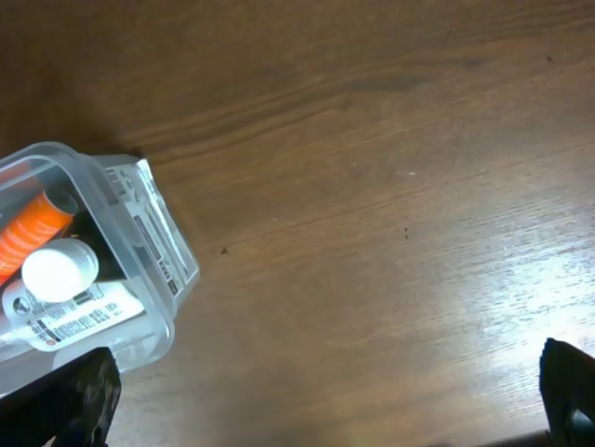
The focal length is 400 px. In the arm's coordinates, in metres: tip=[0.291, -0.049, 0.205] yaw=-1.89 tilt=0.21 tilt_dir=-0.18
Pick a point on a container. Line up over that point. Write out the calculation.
Container: at (135, 235)
Going straight down, the gripper lands at: (322, 206)
Gap right in the picture ~ -0.109 m
Gap up in the picture ~ -0.004 m
Picture right, in the arm's axes = (cos(yaw), sin(yaw)) = (cos(-1.89), sin(-1.89)) = (-0.314, -0.949)
Picture up, in the arm's axes = (-sin(yaw), cos(yaw)) = (0.949, -0.314)
Move = gap right * picture right + gap up * picture up = -0.109 * (-0.314, -0.949) + (-0.004) * (0.949, -0.314) = (0.030, 0.105) m
Goal = tip + move = (0.291, -0.049) + (0.030, 0.105) = (0.321, 0.056) m
Length of the move = sqrt(0.030**2 + 0.105**2) = 0.109 m
Already lined up (within 0.02 m)? 0.109 >= 0.02, so no
